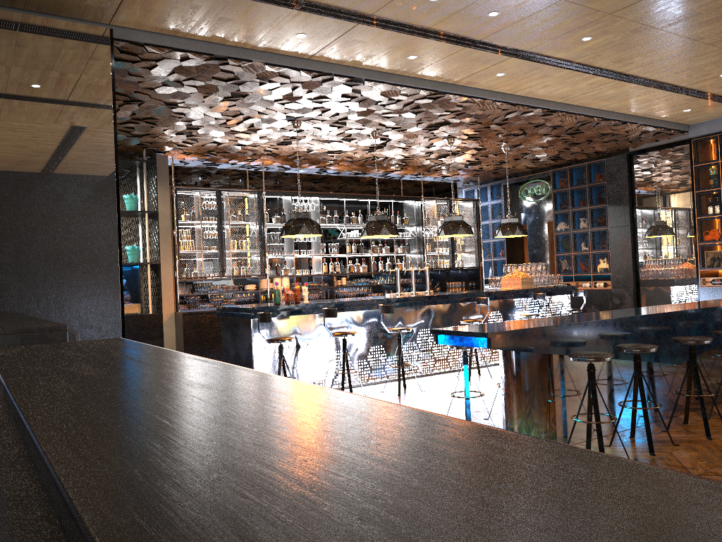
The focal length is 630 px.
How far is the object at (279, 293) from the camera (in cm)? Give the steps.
Opposite edges: (277, 281), (276, 305)
Real size ≈ 31.8 cm
Size in the image = √((277 − 276)² + (305 − 281)²) = 24 px
Distance = focal length × real size ÷ size in the image = 630 × 31.8 ÷ 24 = 834.8 cm
